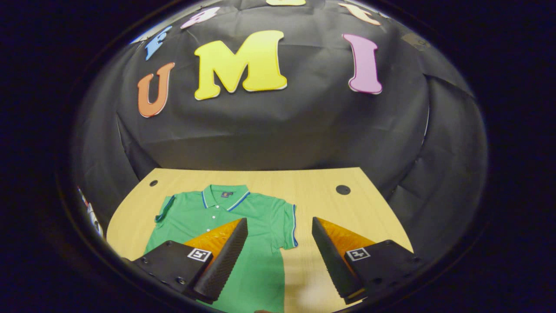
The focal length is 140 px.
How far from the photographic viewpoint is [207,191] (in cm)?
45.7

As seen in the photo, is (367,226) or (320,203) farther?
(320,203)

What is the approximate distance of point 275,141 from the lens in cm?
51.5

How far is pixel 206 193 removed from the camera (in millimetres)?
448

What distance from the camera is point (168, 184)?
0.485 meters

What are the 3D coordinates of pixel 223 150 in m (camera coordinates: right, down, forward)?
(-0.228, -0.048, 0.538)

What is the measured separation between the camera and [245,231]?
0.439 feet

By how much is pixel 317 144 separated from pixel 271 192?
0.265m

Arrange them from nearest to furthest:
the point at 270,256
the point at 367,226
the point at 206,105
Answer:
the point at 270,256 < the point at 367,226 < the point at 206,105

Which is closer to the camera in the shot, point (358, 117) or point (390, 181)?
point (358, 117)

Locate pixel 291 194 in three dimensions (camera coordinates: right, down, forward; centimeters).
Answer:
(4.2, 12.9, 45.4)

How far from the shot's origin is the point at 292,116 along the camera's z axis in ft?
1.512

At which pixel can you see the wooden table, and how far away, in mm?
(304, 182), 509 mm

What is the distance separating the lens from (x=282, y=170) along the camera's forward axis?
0.594 meters

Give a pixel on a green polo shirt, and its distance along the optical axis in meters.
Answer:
[256,261], 0.229 meters

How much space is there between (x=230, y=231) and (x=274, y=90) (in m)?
0.462

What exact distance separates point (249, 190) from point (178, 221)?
28.9cm

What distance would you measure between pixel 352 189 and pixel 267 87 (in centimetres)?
50.1

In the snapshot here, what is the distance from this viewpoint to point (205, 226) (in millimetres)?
320
